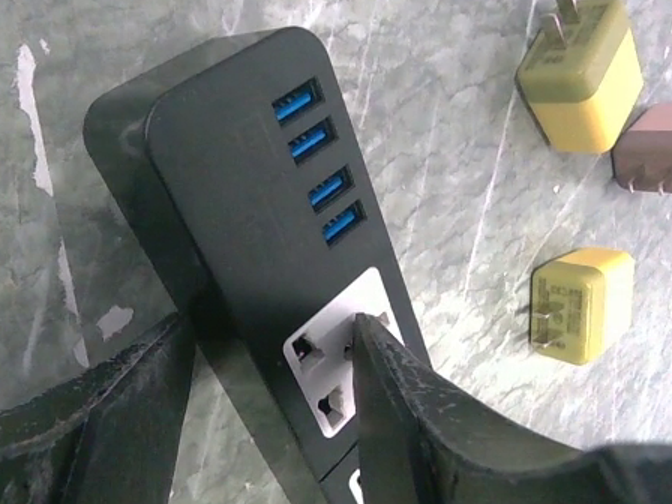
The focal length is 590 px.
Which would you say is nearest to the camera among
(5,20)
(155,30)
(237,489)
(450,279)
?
(5,20)

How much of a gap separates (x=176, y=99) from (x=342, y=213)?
0.172ft

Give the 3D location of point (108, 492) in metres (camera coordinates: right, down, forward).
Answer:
(-0.032, 0.034, 0.081)

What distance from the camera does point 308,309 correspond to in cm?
13.6

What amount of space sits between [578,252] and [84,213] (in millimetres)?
223

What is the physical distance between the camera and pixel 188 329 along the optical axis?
0.461 feet

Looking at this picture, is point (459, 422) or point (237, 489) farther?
point (237, 489)

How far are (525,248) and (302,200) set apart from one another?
6.09 inches

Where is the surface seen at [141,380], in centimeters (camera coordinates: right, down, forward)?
(-3.4, 2.2, 10.0)

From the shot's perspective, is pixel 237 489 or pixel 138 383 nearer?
pixel 138 383

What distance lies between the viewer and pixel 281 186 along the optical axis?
0.412 feet

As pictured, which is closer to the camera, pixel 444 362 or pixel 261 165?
pixel 261 165

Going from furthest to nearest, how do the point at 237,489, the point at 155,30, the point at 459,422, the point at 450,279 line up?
the point at 450,279
the point at 237,489
the point at 155,30
the point at 459,422

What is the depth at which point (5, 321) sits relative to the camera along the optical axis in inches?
4.75

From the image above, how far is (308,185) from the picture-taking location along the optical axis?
0.428 ft

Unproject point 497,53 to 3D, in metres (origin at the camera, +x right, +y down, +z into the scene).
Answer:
(0.059, -0.073, 0.220)

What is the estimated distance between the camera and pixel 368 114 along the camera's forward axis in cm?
18.2

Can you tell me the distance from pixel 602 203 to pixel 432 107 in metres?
0.140

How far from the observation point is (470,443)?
0.072 metres

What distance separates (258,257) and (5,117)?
0.059 m

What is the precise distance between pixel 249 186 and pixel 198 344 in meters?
0.051

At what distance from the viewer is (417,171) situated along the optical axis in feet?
0.661

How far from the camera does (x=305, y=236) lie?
132mm
